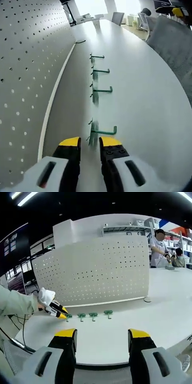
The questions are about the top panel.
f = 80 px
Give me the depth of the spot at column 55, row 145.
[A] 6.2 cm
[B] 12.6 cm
B
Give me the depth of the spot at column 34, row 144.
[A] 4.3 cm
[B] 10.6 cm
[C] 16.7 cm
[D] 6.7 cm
B
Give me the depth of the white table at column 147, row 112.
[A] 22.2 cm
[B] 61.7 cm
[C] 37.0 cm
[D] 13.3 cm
D
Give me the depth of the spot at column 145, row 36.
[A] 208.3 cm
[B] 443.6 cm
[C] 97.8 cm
A
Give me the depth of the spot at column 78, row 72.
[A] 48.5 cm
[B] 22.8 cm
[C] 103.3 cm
B
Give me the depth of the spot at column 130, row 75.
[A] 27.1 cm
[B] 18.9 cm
B
